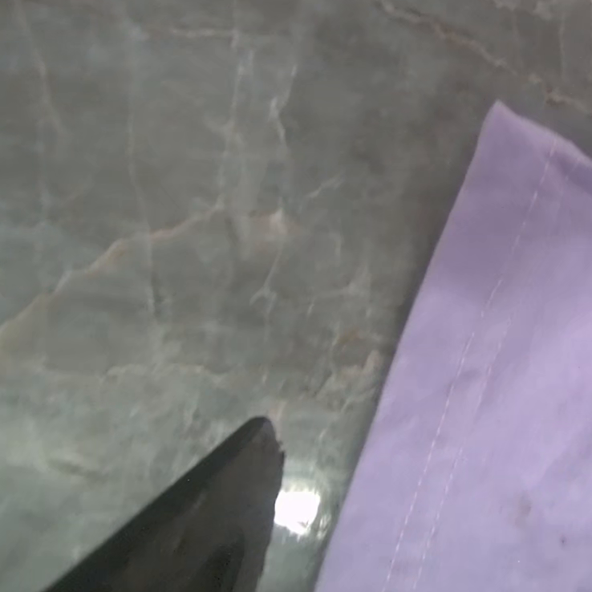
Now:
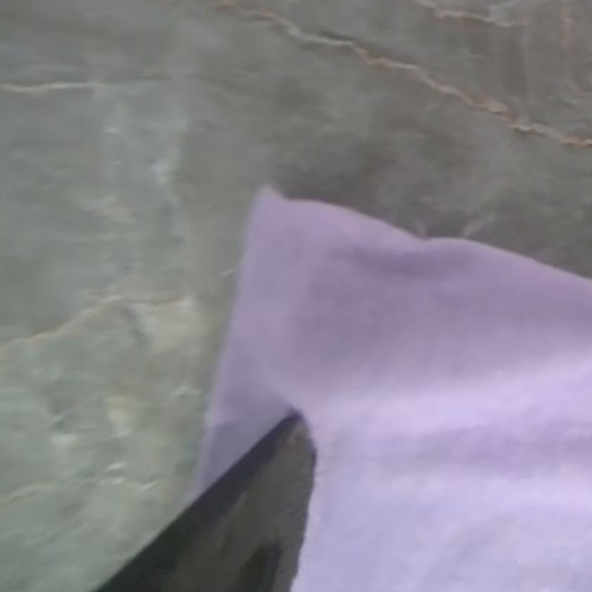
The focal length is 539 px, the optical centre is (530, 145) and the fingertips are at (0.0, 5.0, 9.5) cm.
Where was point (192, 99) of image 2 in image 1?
[305, 52]
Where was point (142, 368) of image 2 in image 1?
[233, 270]
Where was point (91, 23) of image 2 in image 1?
out of view
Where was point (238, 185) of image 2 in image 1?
[331, 124]
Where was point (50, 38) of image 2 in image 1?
out of view
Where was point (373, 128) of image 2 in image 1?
[439, 88]
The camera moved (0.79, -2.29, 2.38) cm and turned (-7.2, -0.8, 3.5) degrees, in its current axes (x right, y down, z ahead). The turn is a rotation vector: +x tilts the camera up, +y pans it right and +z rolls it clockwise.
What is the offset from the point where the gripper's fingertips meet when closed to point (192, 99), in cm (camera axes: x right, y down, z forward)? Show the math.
Match in image 1: (305, 52)
Lens distortion: small
Without the rotation = (305, 52) rotated by (7.2, 0.8, -3.5) degrees = (300, -5)
Parallax in x = 300 − 192 = 108 px
Pixels from centre = 300 − 530 = -230 px
Depth = (focal length × move right − pixels from centre × move ahead) / parallax = (539 × 0.79 − (-230) × 2.38) / 108 = (425.81 − (-547.4)) / 108 = 973.21 / 108 = 9.0 cm
Right of the camera = (x − centre x) × depth / focal length = (192 − 530) × 9.0 / 539 = -5.6 cm
Down from the camera = (y − centre y) × depth / focal length = (99 − 145) × 9.0 / 539 = -0.8 cm
Offset = (right, down, depth) − fingertips = (-5.6, -0.8, 9.0) − (0.0, 5.0, 9.5) = (-5.6, -5.8, -0.5) cm
Is that point where the fingertips would close? no
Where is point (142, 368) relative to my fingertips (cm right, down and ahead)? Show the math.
Match in image 1: (233, 270)
Lens distortion: small
Without the rotation = (233, 270) rotated by (7.2, 0.8, -3.5) degrees = (255, 217)
Parallax in y = 217 − 368 = -151 px
Pixels from centre = 217 − 145 = 72 px
Depth = (focal length × move down − pixels from centre × move ahead) / parallax = (539 × (-2.29) − 72 × 2.38) / (-151) = (-1234.31 − 171.36) / (-151) = -1405.67 / (-151) = 9.3 cm
Right of the camera ≈ -6.7 cm
Down from the camera ≈ 3.6 cm
Offset = (right, down, depth) − fingertips = (-6.7, 3.6, 9.3) − (0.0, 5.0, 9.5) = (-6.7, -1.4, -0.2) cm
Is that point where the fingertips would close? no
